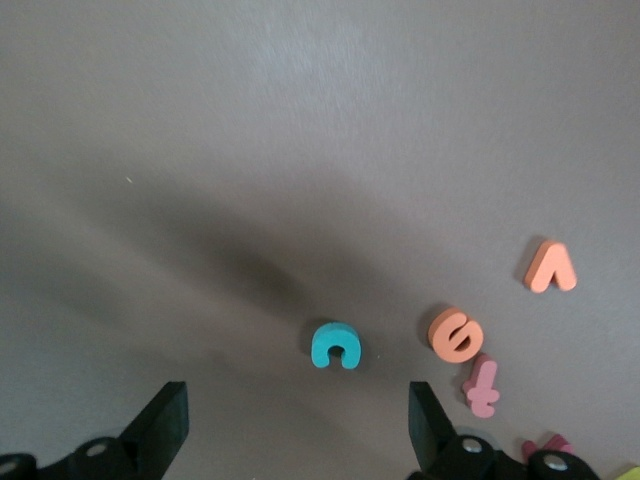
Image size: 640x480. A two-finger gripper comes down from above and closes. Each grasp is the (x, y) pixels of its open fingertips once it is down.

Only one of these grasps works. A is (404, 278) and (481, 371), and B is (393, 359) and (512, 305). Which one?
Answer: B

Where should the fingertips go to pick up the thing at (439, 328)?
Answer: [[415, 361], [491, 306]]

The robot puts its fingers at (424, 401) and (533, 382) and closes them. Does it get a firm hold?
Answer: Yes

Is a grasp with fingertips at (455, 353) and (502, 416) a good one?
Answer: No

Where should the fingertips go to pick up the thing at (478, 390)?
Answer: [[434, 389], [523, 381]]

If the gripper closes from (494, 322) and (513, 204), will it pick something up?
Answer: No

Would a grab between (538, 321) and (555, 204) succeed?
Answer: Yes

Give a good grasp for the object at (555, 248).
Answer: [[482, 264], [617, 273]]

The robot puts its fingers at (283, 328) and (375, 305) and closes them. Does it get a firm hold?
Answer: No

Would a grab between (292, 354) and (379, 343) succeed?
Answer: Yes

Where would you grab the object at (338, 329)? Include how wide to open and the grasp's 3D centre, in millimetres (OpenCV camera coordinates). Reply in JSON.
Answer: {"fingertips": [[290, 342], [379, 341]], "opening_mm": 44, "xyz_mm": [6, 49, 194]}

